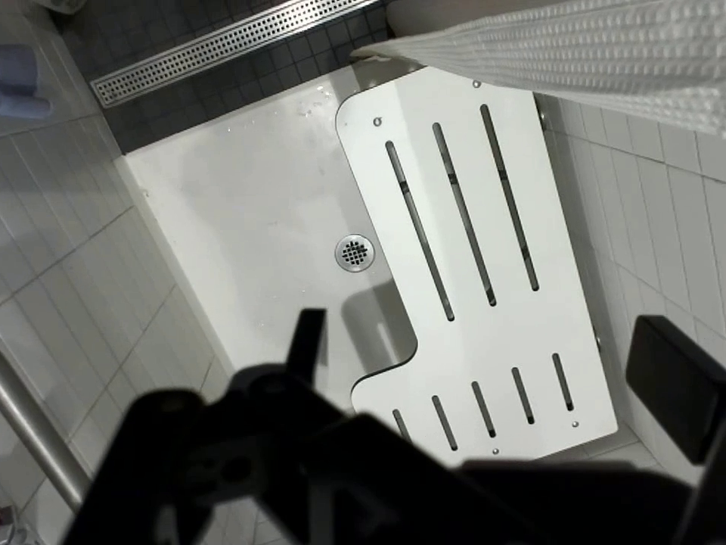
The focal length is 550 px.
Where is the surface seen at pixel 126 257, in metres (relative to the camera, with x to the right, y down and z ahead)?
(-0.541, -0.034, 1.288)

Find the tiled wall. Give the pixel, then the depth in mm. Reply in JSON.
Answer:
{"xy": [725, 220], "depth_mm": 612}

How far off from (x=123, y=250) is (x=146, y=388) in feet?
1.08

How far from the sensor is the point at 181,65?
1.42 metres

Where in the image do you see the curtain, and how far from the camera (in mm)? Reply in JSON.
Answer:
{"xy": [649, 60], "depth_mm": 290}

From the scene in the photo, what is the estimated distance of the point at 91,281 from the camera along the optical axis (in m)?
1.10

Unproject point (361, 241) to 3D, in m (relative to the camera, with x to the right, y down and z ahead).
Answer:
(-0.003, -0.085, 1.545)

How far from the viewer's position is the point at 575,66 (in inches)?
14.53

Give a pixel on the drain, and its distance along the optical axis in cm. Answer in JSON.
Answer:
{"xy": [355, 253], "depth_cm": 156.7}

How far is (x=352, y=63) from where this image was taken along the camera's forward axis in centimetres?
142.0

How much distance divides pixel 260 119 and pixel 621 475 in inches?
56.64

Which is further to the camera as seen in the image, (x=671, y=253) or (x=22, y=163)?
(x=22, y=163)

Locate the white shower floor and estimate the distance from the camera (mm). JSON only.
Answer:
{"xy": [241, 228], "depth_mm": 1528}

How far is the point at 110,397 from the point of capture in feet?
3.39

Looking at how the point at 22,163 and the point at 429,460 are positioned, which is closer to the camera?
the point at 429,460

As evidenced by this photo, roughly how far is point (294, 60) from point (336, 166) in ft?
0.94

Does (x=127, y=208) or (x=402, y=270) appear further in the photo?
(x=127, y=208)

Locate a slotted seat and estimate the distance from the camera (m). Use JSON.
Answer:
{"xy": [510, 318], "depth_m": 1.081}

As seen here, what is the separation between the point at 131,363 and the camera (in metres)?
1.15

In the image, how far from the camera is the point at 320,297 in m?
1.61

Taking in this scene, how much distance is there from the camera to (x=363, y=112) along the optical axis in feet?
3.03

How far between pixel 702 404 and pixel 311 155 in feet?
4.54
